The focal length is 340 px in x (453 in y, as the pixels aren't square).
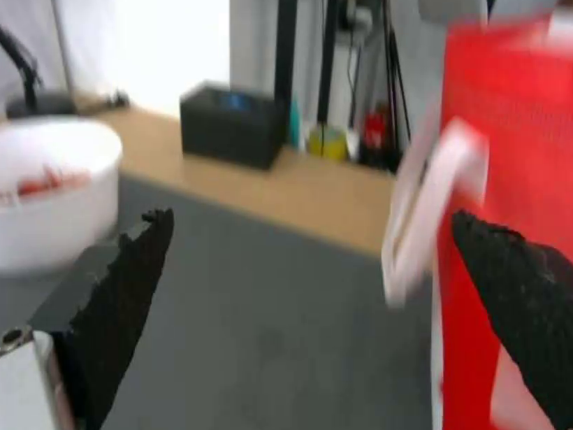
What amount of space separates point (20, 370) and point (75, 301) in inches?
0.65

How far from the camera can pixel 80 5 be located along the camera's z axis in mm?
927

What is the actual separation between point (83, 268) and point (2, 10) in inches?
43.76

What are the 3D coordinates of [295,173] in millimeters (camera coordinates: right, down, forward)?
(21, -76, 835)

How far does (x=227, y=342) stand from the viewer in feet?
1.475

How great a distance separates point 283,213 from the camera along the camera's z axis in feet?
2.289

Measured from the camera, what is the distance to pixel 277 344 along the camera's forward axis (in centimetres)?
45.5

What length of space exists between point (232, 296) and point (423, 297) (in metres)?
0.305

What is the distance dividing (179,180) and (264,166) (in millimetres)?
189

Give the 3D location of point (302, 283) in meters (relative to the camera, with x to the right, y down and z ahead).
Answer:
(0.026, 0.082, 0.547)

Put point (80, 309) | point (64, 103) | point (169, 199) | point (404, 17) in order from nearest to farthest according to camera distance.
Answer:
point (80, 309), point (169, 199), point (64, 103), point (404, 17)

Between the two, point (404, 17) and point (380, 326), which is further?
point (404, 17)

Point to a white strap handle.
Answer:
[425,212]

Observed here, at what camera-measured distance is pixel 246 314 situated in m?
0.488

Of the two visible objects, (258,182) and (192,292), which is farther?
(258,182)

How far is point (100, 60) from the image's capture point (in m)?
0.965

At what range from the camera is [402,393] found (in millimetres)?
415

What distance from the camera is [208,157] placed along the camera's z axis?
0.811 metres
